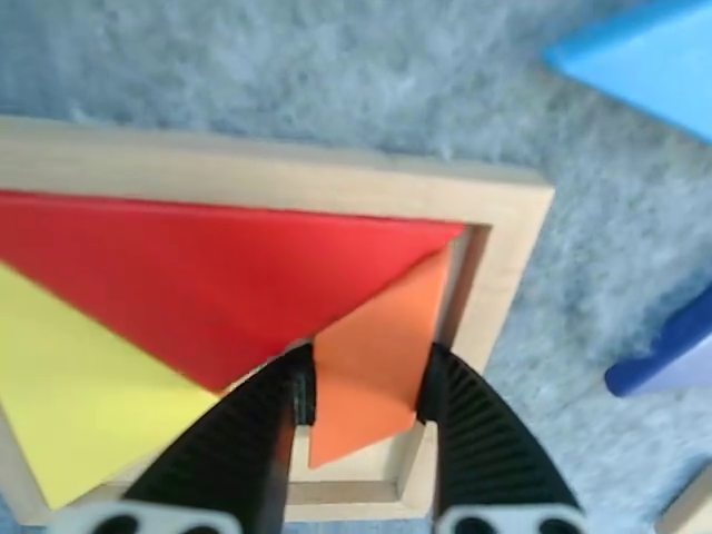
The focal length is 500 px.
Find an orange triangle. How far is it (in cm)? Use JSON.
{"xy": [374, 352], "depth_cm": 10.9}
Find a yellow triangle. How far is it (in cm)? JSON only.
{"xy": [79, 389], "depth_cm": 11.2}
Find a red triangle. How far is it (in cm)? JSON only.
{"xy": [210, 274], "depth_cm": 9.5}
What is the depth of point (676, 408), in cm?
14.8
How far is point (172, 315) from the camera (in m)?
0.10
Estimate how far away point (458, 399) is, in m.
0.10
